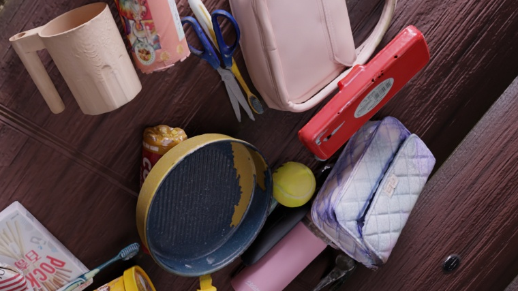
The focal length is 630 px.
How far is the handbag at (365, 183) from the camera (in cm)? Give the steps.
Edges: (408, 129), (337, 249)
Physical span ~ 19.9 cm
Apparent span = sqrt((408 - 337)**2 + (249 - 129)**2) = 139 px
Depth = focal length * physical span / apparent span = 630 * 19.9 / 139 = 90.2 cm
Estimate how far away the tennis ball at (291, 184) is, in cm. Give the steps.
Edges: (292, 161), (292, 207)
Physical span ~ 6.7 cm
Apparent span = 207 - 161 = 46 px
Depth = focal length * physical span / apparent span = 630 * 6.7 / 46 = 91.8 cm
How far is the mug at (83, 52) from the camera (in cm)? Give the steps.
Edges: (57, 16), (100, 114)
Physical span ~ 12.5 cm
Apparent span = sqrt((100 - 57)**2 + (114 - 16)**2) = 107 px
Depth = focal length * physical span / apparent span = 630 * 12.5 / 107 = 73.6 cm
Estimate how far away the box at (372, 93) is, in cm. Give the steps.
Edges: (305, 146), (422, 33)
Physical span ~ 21.9 cm
Apparent span = sqrt((422 - 305)**2 + (146 - 33)**2) = 163 px
Depth = focal length * physical span / apparent span = 630 * 21.9 / 163 = 84.6 cm
